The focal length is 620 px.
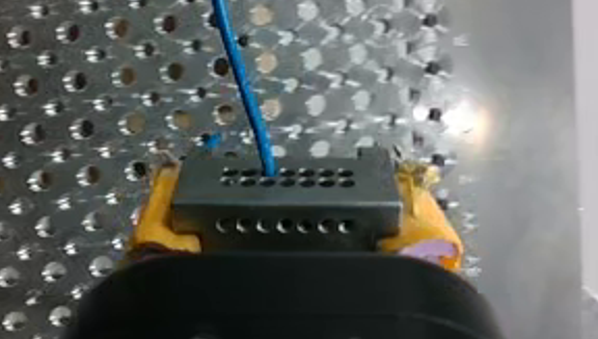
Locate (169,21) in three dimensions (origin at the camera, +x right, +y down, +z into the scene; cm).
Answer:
(-5.7, -6.5, 27.3)

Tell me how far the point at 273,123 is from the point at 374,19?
2.52 inches

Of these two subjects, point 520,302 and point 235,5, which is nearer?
point 235,5

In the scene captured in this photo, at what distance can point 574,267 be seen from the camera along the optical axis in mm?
296

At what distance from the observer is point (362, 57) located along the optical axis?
0.277 meters

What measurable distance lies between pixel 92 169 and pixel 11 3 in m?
0.079

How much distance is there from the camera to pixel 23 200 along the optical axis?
279 mm

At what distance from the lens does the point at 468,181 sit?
0.288 metres

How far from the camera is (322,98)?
27.9 cm

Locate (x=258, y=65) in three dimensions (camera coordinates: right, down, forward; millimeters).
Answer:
(-18, -46, 275)

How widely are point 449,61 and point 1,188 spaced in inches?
8.17

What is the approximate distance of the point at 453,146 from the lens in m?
0.285

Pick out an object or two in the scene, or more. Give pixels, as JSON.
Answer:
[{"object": "dark perforated connector", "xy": [283, 190]}]

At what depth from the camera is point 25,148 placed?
0.904 feet

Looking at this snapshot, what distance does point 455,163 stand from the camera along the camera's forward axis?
286mm

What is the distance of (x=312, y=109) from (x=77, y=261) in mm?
127
